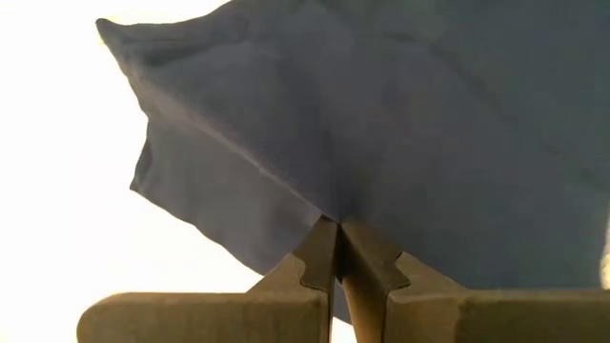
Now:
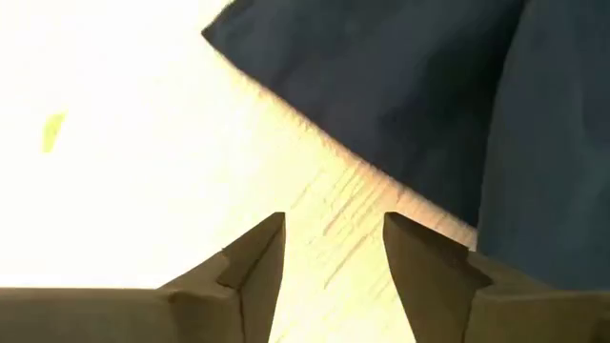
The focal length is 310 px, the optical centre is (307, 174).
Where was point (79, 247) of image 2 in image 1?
[126, 131]
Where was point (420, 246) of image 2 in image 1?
on the gripper
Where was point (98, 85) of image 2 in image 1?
out of view
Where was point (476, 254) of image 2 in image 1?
on the gripper
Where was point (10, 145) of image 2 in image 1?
[70, 39]
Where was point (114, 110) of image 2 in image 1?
[165, 15]
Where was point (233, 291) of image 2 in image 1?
on the gripper
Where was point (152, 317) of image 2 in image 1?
on the gripper
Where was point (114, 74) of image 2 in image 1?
out of view
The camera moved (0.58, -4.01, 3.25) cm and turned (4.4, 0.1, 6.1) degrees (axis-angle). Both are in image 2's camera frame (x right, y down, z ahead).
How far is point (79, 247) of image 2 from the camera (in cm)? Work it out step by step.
Match in image 1: (126, 131)
Lens distortion: small
With the camera's turn undone = (126, 131) rotated by (-4.4, -0.1, -6.1) degrees = (124, 174)
Disparity in y = 174 - 247 = -73 px
Pixels from centre = 174 - 174 = 0 px
Depth = (focal length * move down - pixels from centre * move ahead) / disparity = (310 * (-4.01) - 0 * 3.25) / (-73) = (-1243.1 - 0) / (-73) = -1243.1 / (-73) = 17.0 cm
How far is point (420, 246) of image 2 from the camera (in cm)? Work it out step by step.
Match in image 1: it moves with the camera, so can't triangulate
Estimated depth ≈ 7.9 cm
